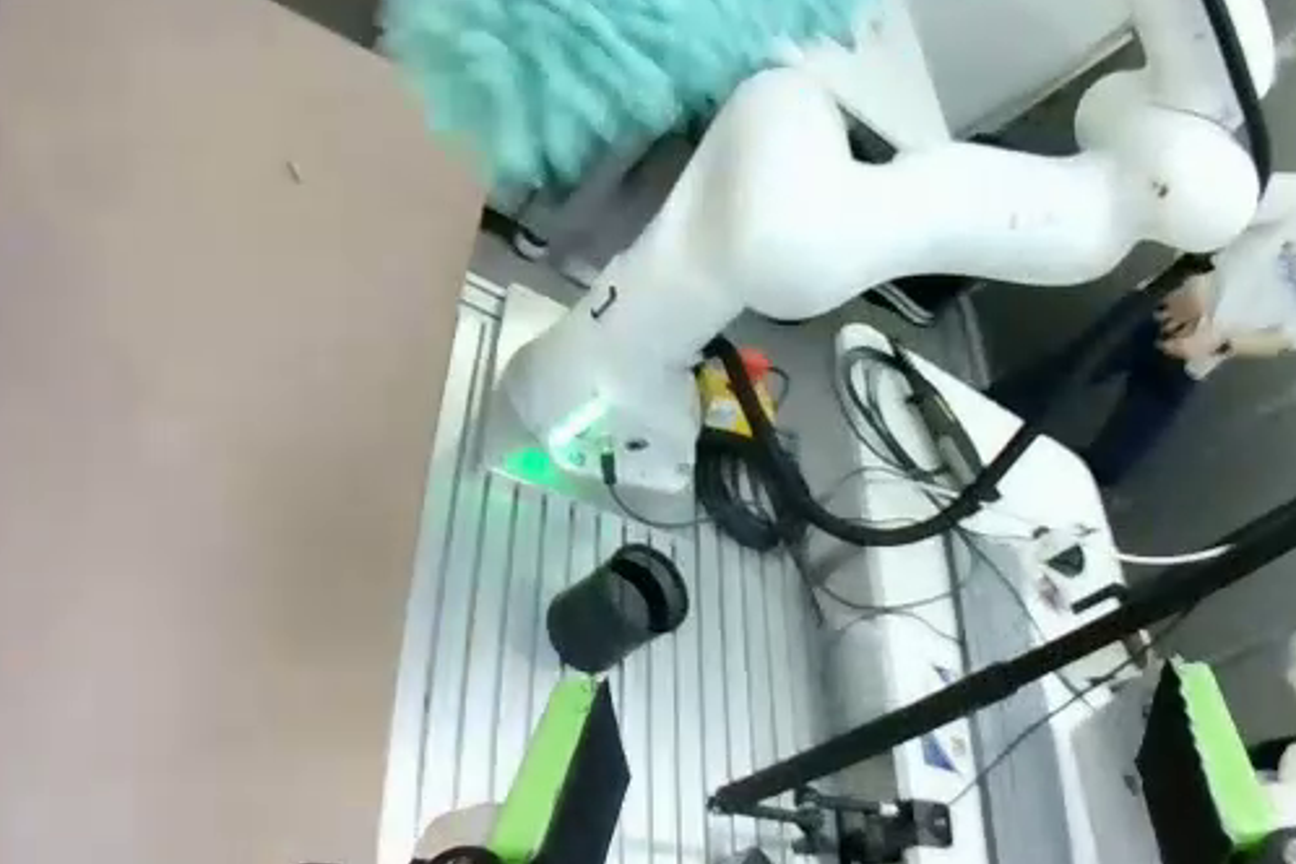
> Check the length of the black cylinder at <615, 610>.
A) 2.0 inches
B) 1.0 inches
C) 8.5 inches
D) 4.2 inches
D
> The black cylinder at <615, 610> — how wide is it in reality?
A) 2.5 inches
B) 0.5 inches
C) 0.3 inches
D) 1.2 inches
A
> Distance of the black cylinder at <615, 610> from the lens?
A) 25.0 inches
B) 11.6 inches
A
